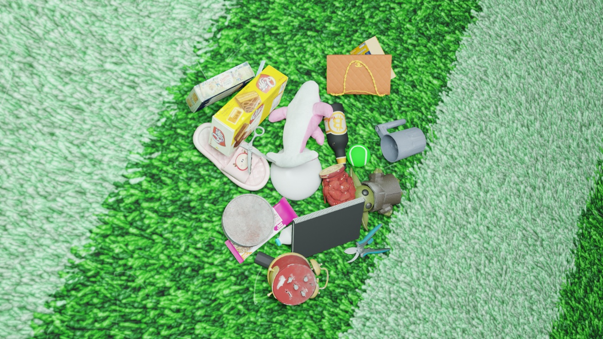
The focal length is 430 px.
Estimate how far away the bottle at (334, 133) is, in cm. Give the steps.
Opposite edges: (332, 103), (341, 163)
Real size ≈ 16.9 cm
Size in the image = sqrt((341 - 332)^2 + (163 - 103)^2) = 61 px
Depth = focal length * real size / size in the image = 430 * 16.9 / 61 = 119.1 cm
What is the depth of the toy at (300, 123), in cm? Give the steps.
Opposite edges: (305, 82), (305, 163)
Real size ≈ 21.3 cm
Size in the image = 163 - 82 = 81 px
Depth = focal length * real size / size in the image = 430 * 21.3 / 81 = 113.1 cm
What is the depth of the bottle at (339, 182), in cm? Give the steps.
Opposite edges: (330, 165), (342, 202)
Real size ≈ 10.5 cm
Size in the image = sqrt((342 - 330)^2 + (202 - 165)^2) = 39 px
Depth = focal length * real size / size in the image = 430 * 10.5 / 39 = 115.8 cm
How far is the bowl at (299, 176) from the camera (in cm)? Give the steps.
Opposite edges: (270, 179), (321, 179)
Real size ≈ 13.5 cm
Size in the image = 321 - 270 = 51 px
Depth = focal length * real size / size in the image = 430 * 13.5 / 51 = 113.8 cm
